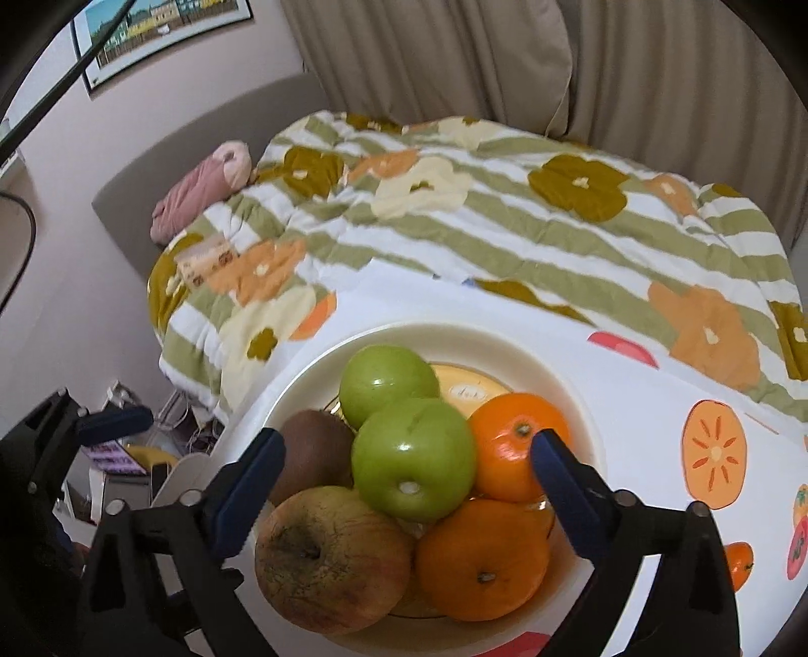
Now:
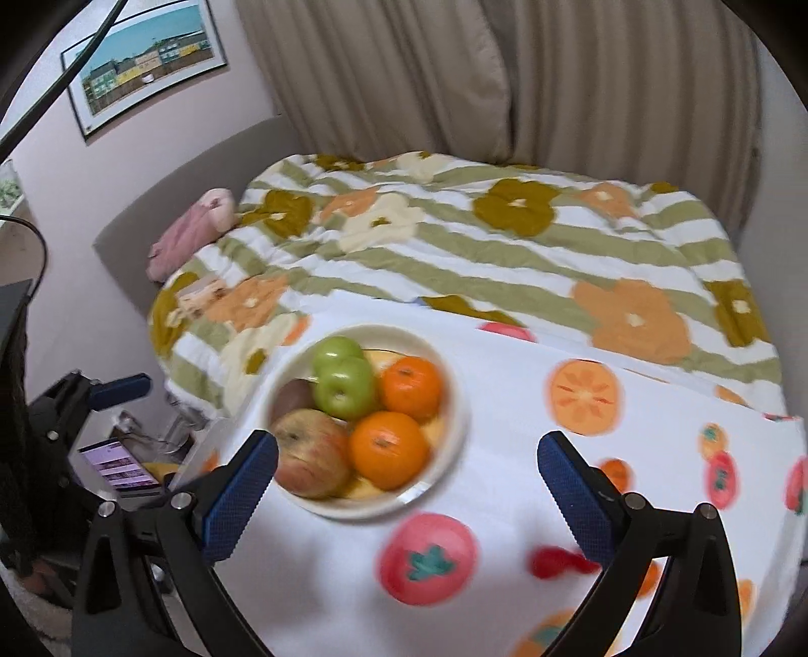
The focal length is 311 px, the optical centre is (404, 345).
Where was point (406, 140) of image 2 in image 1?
[449, 104]
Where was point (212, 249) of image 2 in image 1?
[223, 208]
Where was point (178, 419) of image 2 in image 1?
[176, 395]
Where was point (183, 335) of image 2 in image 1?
[181, 305]
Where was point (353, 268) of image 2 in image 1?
[388, 236]
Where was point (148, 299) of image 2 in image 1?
[148, 263]
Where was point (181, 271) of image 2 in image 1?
[185, 231]
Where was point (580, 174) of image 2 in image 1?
[638, 162]
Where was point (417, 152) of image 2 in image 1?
[462, 118]
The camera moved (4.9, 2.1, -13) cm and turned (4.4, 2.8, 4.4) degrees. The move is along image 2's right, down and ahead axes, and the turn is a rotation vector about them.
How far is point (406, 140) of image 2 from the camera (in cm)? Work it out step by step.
In image 1: (449, 104)
Lens distortion: too large to triangulate
Depth ≈ 110.9 cm
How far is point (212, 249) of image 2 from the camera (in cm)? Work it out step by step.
In image 1: (223, 208)
Lens distortion: too large to triangulate
Depth ≈ 83.3 cm
